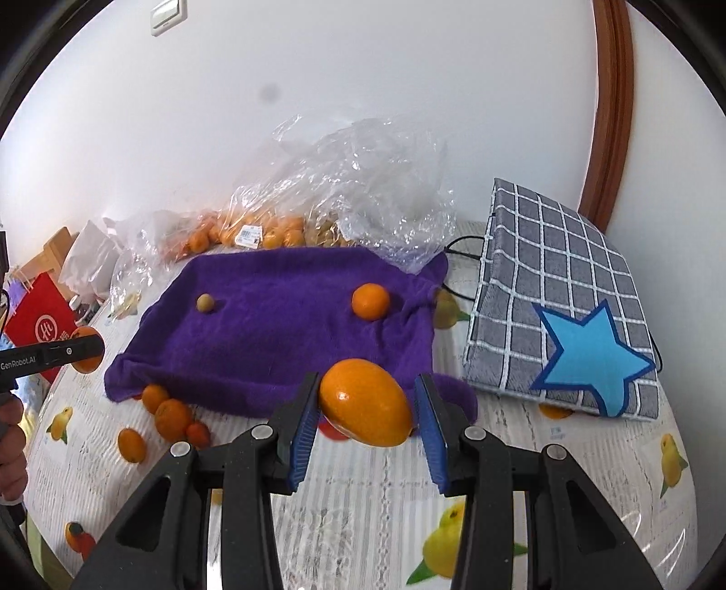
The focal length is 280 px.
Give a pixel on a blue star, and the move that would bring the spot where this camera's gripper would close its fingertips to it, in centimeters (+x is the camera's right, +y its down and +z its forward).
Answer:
(594, 357), offset (22.6, 1.3, 8.1)

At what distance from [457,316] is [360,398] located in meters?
0.227

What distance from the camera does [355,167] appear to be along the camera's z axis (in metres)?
0.349

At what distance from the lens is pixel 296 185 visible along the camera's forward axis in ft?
1.377

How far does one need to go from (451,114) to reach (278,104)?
0.291m

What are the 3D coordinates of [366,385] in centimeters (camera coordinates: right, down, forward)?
(-0.1, 2.9, 10.4)

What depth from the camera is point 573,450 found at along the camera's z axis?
0.168m

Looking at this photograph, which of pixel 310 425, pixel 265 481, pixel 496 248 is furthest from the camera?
pixel 496 248

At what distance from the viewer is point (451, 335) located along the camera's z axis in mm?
282

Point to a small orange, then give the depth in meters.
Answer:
[371,301], 0.282 meters

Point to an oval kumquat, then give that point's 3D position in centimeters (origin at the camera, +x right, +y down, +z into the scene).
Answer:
(365,402), at (-0.1, 3.5, 10.0)

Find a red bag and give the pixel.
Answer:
(39, 322)

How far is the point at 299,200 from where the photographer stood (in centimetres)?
42.2

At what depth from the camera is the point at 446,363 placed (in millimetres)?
256

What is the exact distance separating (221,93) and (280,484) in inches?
22.37

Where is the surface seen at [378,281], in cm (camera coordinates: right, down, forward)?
(1.2, -3.3, 33.6)

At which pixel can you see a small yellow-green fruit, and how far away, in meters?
(205, 302), 0.307 meters

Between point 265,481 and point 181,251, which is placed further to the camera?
point 181,251

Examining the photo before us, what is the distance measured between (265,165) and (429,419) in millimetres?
482

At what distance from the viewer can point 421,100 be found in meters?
0.354

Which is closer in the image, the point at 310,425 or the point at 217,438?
the point at 310,425

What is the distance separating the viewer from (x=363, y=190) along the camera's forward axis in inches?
13.93
